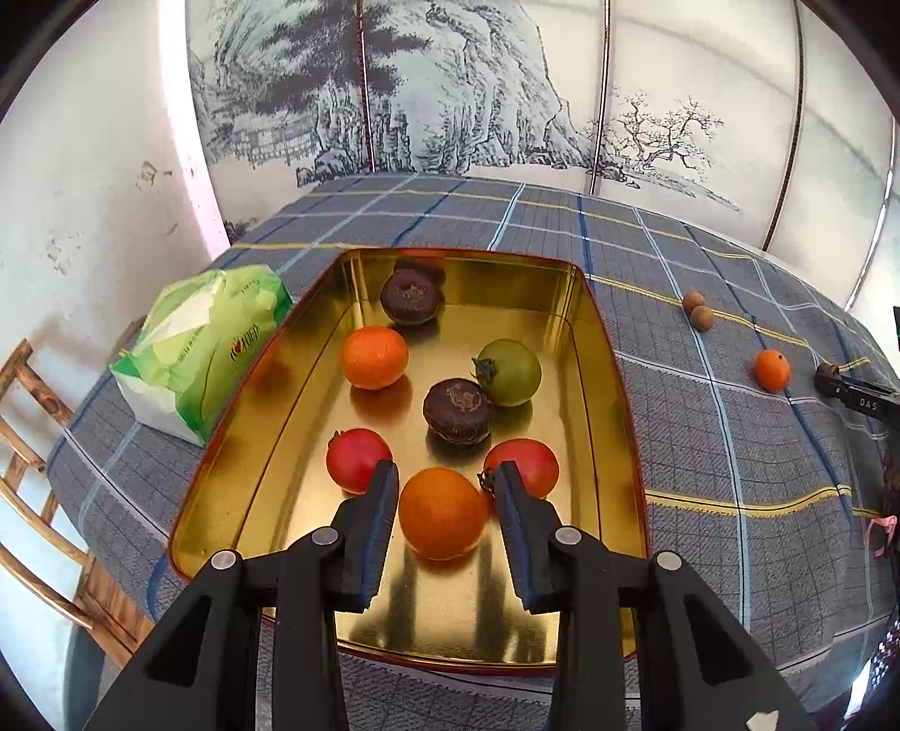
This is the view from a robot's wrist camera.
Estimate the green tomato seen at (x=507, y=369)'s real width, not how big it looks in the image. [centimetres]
3.3 cm.

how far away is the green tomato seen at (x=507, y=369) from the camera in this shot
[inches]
6.9 in.

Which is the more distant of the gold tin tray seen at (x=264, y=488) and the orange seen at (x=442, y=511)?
The gold tin tray.

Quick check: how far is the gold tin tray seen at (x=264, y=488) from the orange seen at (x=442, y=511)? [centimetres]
10.2 cm.

